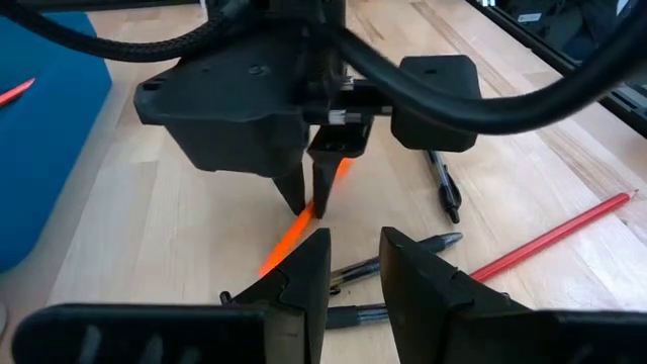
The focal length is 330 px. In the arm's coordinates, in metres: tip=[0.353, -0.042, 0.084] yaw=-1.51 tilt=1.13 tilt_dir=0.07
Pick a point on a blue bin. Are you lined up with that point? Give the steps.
Blue bin: pixel (48, 117)
Where the gripper would land, going straight down: (348, 340)
Offset right in the picture: about -0.212 m
Offset up in the picture: about 0.133 m
Picture right, in the arm's axes = (cos(yaw), sin(yaw)) = (cos(-1.51), sin(-1.51)) = (0.061, -0.998)
Picture up, in the arm's axes = (-sin(yaw), cos(yaw)) = (0.998, 0.061)
Move = offset right * picture right + offset up * picture up = -0.212 * (0.061, -0.998) + 0.133 * (0.998, 0.061) = (0.120, 0.220) m
Goal = tip + move = (0.353, -0.042) + (0.120, 0.220) = (0.473, 0.178) m
Length of the move = sqrt(0.120^2 + 0.220^2) = 0.251 m
Lined up (within 0.02 m)? 0.251 >= 0.02, so no
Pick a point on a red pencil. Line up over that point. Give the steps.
Red pencil: pixel (520, 254)
Where the gripper would land, going straight down: (348, 340)
Offset right in the picture: about 0.111 m
Offset up in the picture: about 0.051 m
Picture right, in the arm's axes = (cos(yaw), sin(yaw)) = (cos(-1.51), sin(-1.51)) = (0.061, -0.998)
Picture up, in the arm's axes = (-sin(yaw), cos(yaw)) = (0.998, 0.061)
Move = offset right * picture right + offset up * picture up = 0.111 * (0.061, -0.998) + 0.051 * (0.998, 0.061) = (0.058, -0.108) m
Goal = tip + move = (0.353, -0.042) + (0.058, -0.108) = (0.411, -0.150) m
Length of the move = sqrt(0.058^2 + (-0.108)^2) = 0.123 m
Lined up before the move (within 0.02 m)? 0.123 >= 0.02, so no
